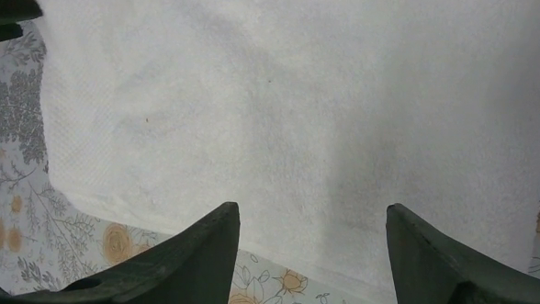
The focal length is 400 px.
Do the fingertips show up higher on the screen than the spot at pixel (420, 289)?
Yes.
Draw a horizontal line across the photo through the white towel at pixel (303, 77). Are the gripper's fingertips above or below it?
Below.
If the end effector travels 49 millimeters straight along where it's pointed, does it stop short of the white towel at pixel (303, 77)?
Yes.
